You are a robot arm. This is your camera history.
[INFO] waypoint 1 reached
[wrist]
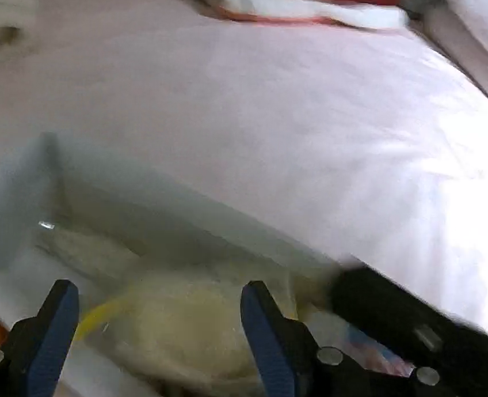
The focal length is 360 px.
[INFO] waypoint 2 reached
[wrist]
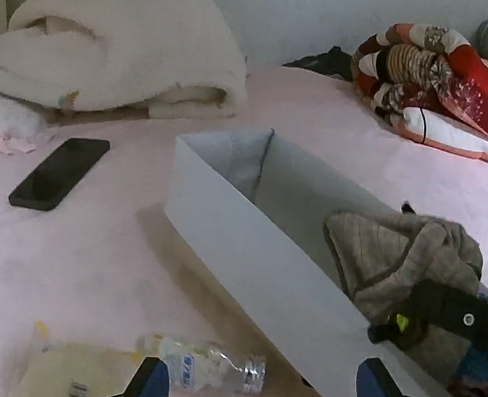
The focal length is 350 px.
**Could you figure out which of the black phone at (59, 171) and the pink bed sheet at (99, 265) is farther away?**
The black phone

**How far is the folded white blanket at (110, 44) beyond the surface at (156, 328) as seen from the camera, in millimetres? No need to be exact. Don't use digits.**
Three hundred four millimetres

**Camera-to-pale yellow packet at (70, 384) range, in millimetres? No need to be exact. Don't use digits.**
One hundred seventy-two millimetres

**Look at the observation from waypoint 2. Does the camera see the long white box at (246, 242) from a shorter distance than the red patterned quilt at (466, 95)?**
Yes

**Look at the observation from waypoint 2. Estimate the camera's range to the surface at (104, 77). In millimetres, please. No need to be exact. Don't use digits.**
Five hundred forty-three millimetres

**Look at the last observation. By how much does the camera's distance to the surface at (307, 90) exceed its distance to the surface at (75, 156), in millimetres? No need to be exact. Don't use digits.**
Three hundred fifty-six millimetres

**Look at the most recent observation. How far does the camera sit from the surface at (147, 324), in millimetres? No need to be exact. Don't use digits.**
Two hundred fifty-three millimetres

